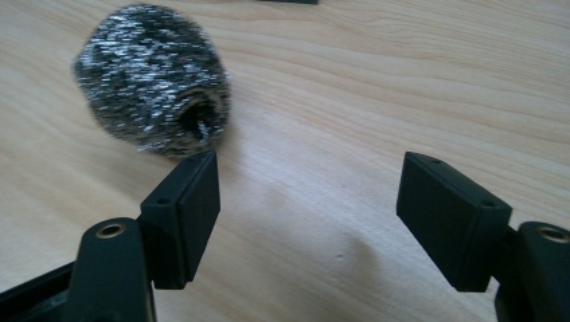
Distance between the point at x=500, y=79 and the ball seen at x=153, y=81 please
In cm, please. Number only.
18.6
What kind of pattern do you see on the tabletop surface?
Light wood grain
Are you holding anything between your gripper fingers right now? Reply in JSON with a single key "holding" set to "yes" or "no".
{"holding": "no"}
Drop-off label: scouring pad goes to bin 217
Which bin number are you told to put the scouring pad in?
The scouring pad should go in bin 217.
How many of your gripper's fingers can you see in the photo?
Two fingers
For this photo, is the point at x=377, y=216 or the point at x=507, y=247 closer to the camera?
point at x=507, y=247
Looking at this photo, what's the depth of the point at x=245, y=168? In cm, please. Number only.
13.8
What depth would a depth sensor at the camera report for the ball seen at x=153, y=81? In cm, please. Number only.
10.4
